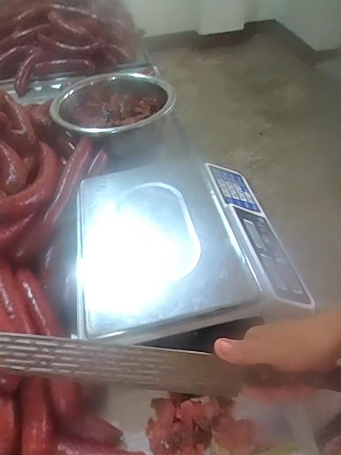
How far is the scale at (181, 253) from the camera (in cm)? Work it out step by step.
Endpoints: (77, 302), (314, 302)
Physical span: about 38.2 cm
Span in pixels = 314 - 77 = 237 px
Focal length: about 350 px
Distance from the camera = focal length * physical span / span in pixels = 350 * 38.2 / 237 = 56.4 cm
